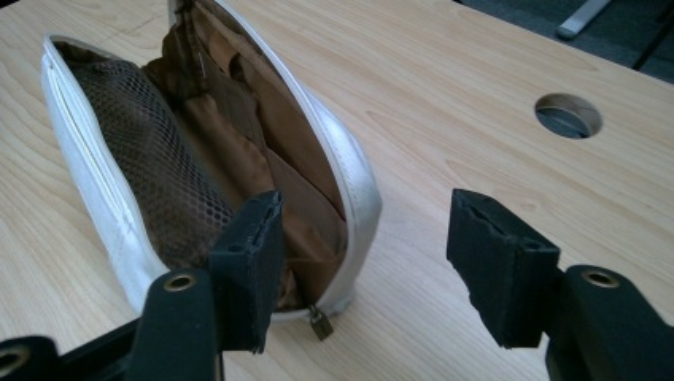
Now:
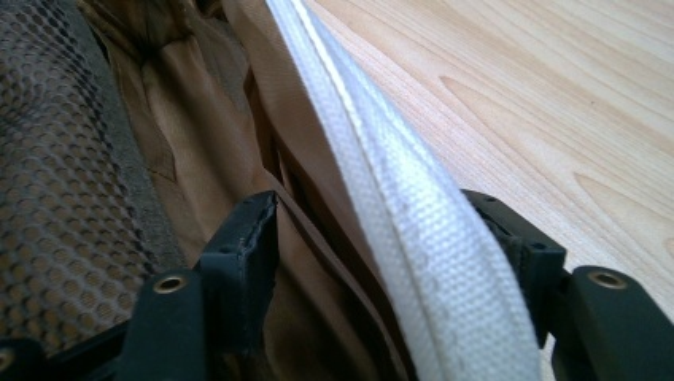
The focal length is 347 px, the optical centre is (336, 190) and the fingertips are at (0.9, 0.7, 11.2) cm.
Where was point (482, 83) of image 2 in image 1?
[392, 114]
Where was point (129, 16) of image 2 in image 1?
[167, 82]
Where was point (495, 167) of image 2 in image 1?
[401, 160]
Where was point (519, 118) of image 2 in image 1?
[414, 132]
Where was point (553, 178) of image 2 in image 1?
[434, 164]
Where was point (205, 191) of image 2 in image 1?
[222, 187]
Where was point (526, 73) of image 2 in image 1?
[417, 107]
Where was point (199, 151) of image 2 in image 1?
[214, 163]
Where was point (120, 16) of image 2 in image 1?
[162, 82]
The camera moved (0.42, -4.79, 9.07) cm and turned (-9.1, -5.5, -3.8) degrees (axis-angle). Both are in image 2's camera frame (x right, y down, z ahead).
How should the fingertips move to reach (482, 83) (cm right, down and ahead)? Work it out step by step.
Match in image 1: (392, 114)
Lens distortion: small
Without the rotation = (392, 114) rotated by (9.1, 5.5, 3.8) degrees = (438, 57)
Shift in x = 438 - 482 = -44 px
Pixels from centre = 438 - 336 = 102 px
Depth = (focal length * move right - pixels from centre * move ahead) / shift = (347 * 0.42 - 102 * 9.07) / (-44) = (145.74 - 925.14) / (-44) = -779.4 / (-44) = 17.7 cm
Right of the camera = (x - centre x) * depth / focal length = (482 - 336) * 17.7 / 347 = 7.4 cm
Down from the camera = (y - centre y) * depth / focal length = (83 - 190) * 17.7 / 347 = -5.5 cm
From the fingertips = (right, down, depth) - fingertips = (7.4, -5.5, 17.7) - (0.9, 0.7, 11.2) = (6.5, -6.2, 6.5) cm
Would the fingertips close on that exact spot? no
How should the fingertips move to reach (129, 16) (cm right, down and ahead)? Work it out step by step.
Match in image 1: (167, 82)
Lens distortion: small
Without the rotation = (167, 82) rotated by (9.1, 5.5, 3.8) degrees = (206, 13)
Shift in x = 206 - 129 = 77 px
Pixels from centre = 206 - 336 = -130 px
Depth = (focal length * move right - pixels from centre * move ahead) / shift = (347 * 0.42 - (-130) * 9.07) / 77 = (145.74 - (-1179.1)) / 77 = 1324.84 / 77 = 17.2 cm
Right of the camera = (x - centre x) * depth / focal length = (129 - 336) * 17.2 / 347 = -10.3 cm
Down from the camera = (y - centre y) * depth / focal length = (16 - 190) * 17.2 / 347 = -8.6 cm
From the fingertips = (right, down, depth) - fingertips = (-10.3, -8.6, 17.2) - (0.9, 0.7, 11.2) = (-11.2, -9.3, 6.0) cm
Would the fingertips close on that exact spot? no
